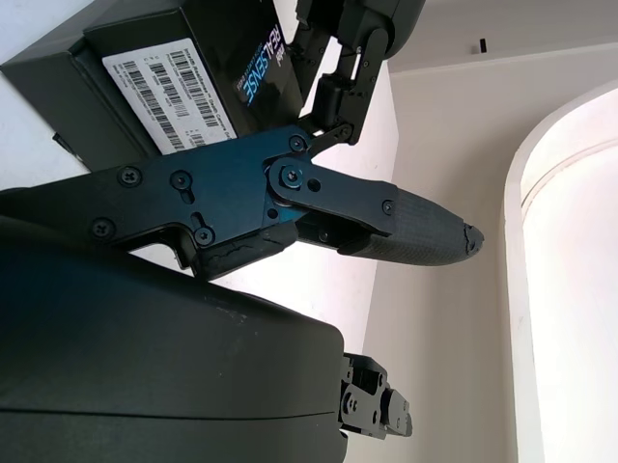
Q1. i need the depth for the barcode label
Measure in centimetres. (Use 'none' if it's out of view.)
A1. 14.8

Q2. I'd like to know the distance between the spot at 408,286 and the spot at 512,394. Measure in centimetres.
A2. 37.2

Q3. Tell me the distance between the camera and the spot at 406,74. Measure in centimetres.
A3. 134.2

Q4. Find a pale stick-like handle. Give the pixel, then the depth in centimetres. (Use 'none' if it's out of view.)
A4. none

